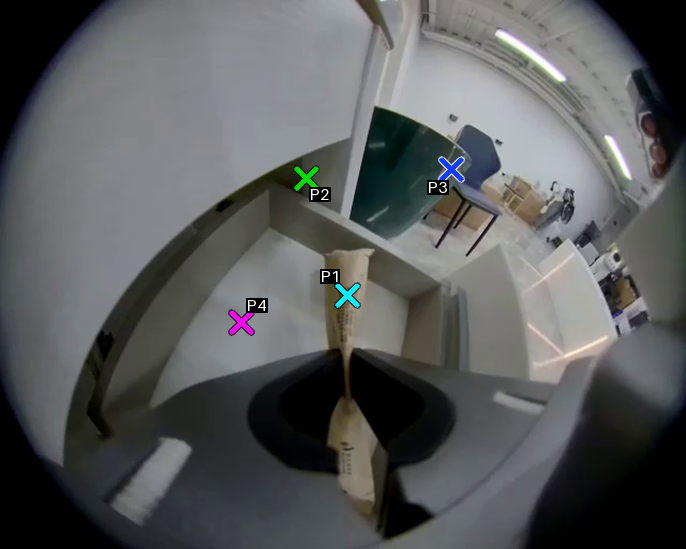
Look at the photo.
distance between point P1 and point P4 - 12.6 cm
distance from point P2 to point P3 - 36.6 cm
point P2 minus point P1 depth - 7.5 cm
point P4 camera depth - 14.9 cm
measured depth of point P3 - 31.5 cm
